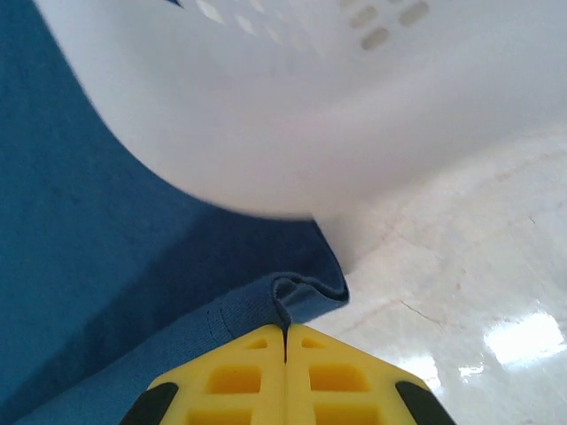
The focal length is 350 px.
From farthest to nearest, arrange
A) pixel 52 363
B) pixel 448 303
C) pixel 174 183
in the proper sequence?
1. pixel 52 363
2. pixel 174 183
3. pixel 448 303

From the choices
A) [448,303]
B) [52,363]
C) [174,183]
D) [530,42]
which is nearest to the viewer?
[530,42]

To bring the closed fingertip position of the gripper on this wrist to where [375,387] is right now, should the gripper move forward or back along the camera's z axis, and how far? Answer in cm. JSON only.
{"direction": "back", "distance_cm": 3.2}

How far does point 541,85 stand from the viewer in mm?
125

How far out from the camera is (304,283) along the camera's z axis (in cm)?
13.6

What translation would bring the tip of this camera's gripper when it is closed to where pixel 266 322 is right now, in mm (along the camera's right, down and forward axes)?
(-5, -5, 4)

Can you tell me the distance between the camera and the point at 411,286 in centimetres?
15.0

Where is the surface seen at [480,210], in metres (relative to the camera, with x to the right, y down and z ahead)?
(0.080, -0.001, 0.137)

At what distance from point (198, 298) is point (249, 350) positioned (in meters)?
0.12

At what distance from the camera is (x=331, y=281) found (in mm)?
158

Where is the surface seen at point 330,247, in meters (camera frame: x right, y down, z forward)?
(0.023, 0.015, 0.158)

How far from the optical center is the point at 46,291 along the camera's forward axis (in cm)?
21.5

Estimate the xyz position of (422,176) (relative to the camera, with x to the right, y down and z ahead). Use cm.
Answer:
(5.8, -1.5, 14.2)

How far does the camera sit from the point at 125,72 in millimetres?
179

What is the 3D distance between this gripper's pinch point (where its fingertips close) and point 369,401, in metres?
0.04

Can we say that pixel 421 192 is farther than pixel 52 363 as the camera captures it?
No

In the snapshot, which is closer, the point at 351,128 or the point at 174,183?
the point at 351,128

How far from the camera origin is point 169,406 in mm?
56

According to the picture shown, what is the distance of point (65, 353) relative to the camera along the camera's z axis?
216 mm

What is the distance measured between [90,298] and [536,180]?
23.2cm

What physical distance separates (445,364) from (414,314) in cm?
2.5

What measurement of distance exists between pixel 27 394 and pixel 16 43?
8.60 inches

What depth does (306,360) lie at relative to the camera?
71mm

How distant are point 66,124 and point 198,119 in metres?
0.09

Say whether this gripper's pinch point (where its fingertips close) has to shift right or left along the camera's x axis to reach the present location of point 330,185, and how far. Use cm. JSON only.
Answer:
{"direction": "right", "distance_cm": 2.1}

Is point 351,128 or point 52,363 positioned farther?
point 52,363

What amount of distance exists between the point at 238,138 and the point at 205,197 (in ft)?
0.11
